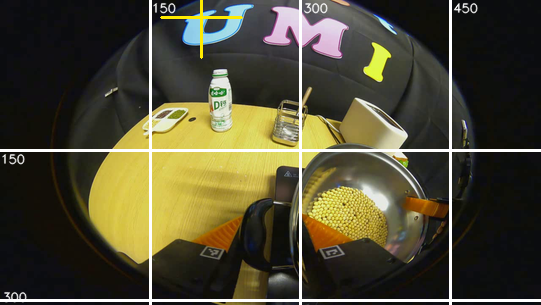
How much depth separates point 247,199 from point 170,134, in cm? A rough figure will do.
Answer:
10 cm
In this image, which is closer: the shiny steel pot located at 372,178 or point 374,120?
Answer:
The shiny steel pot located at 372,178
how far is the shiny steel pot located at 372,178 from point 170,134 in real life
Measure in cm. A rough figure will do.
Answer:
56 cm
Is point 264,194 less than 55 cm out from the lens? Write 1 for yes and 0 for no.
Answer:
1
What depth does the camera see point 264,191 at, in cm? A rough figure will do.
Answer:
26 cm
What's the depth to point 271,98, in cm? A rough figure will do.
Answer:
57 cm
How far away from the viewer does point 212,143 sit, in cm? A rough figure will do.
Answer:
34 cm
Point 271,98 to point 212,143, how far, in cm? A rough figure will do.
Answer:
38 cm
